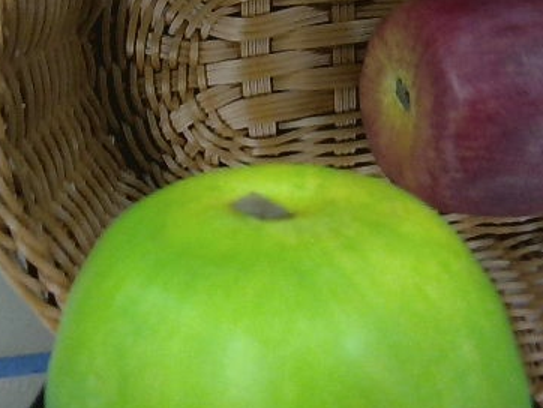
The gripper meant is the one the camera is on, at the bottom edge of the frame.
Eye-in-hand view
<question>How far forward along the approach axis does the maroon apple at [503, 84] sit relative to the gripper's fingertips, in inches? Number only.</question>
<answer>1.7</answer>
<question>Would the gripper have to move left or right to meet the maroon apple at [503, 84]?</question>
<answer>right</answer>
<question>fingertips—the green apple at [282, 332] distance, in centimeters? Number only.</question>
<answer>4.2</answer>
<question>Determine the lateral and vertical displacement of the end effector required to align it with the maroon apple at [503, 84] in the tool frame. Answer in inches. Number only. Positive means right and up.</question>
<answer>[2.7, 2.7]</answer>
